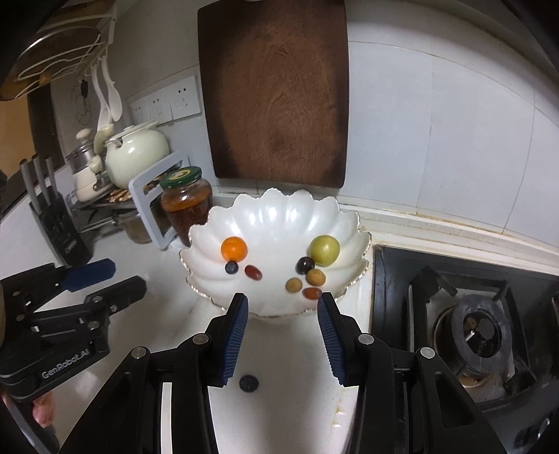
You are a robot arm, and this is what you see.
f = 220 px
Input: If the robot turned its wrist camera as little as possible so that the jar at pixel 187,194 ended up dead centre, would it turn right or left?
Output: left
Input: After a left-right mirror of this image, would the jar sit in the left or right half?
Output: right
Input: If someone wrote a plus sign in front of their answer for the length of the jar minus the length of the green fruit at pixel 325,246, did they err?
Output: no
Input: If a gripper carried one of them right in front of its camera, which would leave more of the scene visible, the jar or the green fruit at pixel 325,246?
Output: the green fruit
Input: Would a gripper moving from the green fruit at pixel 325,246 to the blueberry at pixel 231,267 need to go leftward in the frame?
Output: yes
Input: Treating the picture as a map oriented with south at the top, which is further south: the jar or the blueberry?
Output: the jar
